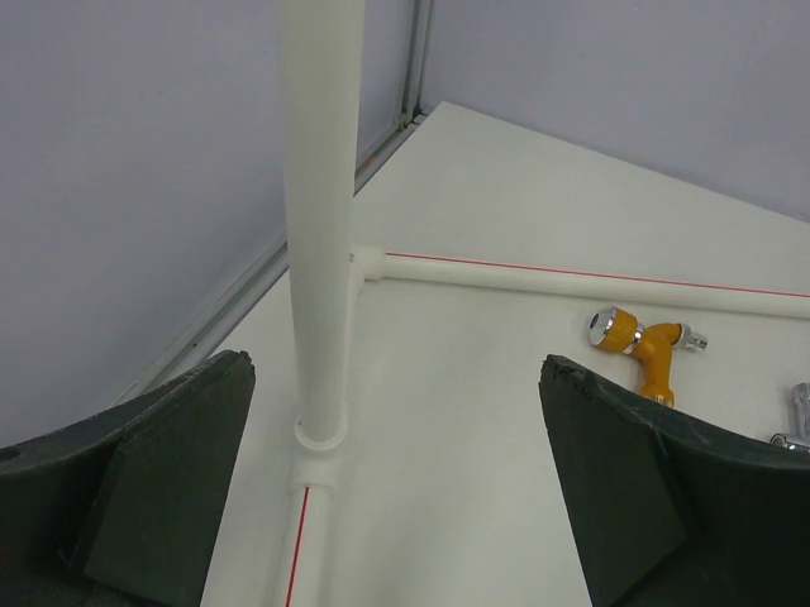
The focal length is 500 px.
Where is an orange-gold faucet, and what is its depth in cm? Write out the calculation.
Pixel: (616, 331)
Edge pixels: (591, 321), (670, 363)
Apparent span = √((670 − 591)² + (363 − 321)²) = 89 px
True span ≈ 7.3 cm
Distance = focal length × true span / apparent span = 500 × 7.3 / 89 = 41.0 cm
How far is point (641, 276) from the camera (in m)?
0.513
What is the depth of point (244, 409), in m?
0.144
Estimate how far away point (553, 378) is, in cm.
13.7
